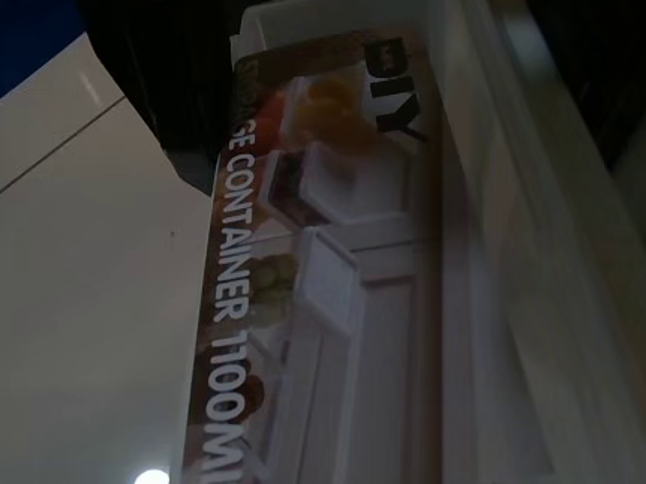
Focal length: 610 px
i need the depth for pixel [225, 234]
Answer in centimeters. 8.4 cm
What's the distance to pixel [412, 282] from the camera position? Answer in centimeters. 8.3 cm
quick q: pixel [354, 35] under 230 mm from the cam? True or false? true
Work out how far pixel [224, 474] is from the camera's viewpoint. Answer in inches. 2.7 in
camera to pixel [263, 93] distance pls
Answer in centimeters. 9.8 cm
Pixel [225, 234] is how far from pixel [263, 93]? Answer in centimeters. 2.7 cm
